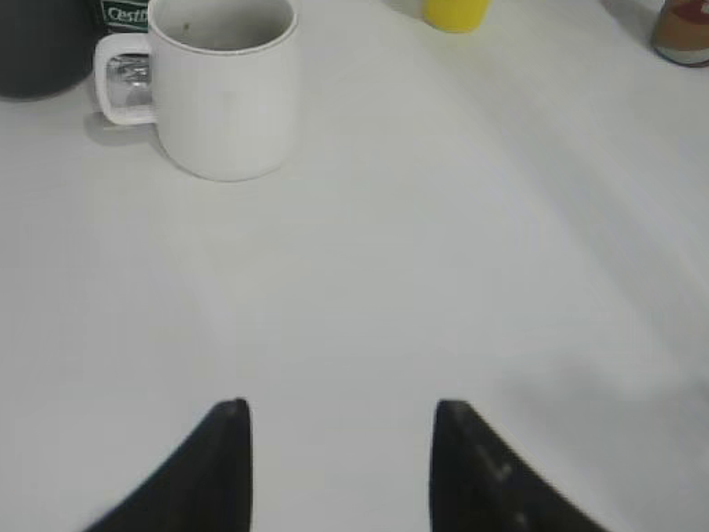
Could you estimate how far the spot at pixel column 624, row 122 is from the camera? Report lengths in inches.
18.8 inches

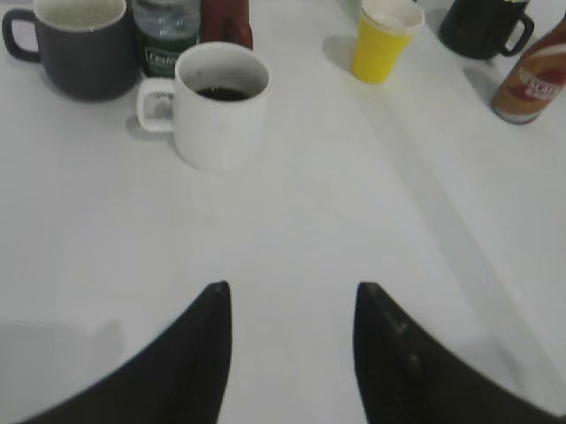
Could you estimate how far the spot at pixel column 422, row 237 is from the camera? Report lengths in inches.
16.1 inches

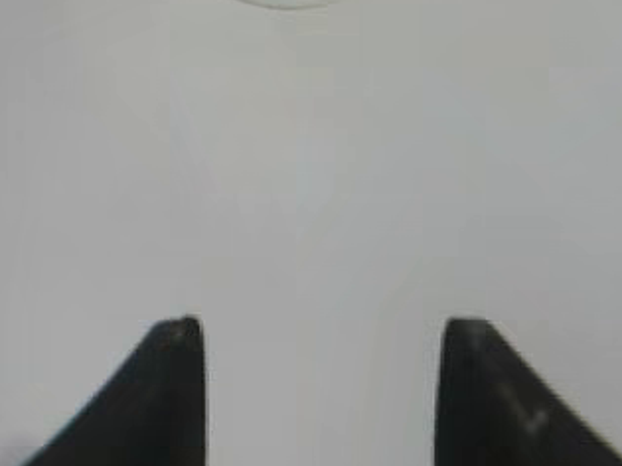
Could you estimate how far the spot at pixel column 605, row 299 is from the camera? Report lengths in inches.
13.3 inches

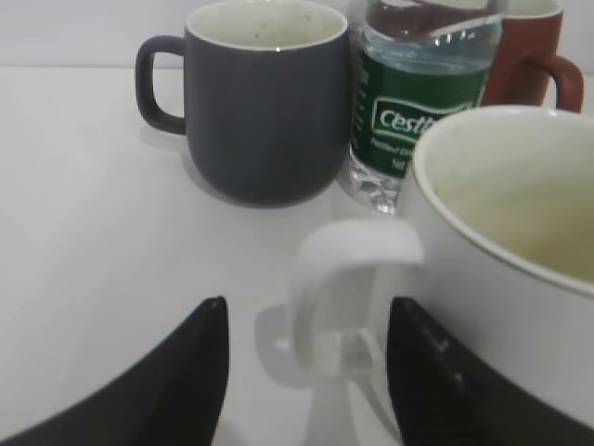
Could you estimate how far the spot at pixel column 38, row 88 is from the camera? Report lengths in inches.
13.6 inches

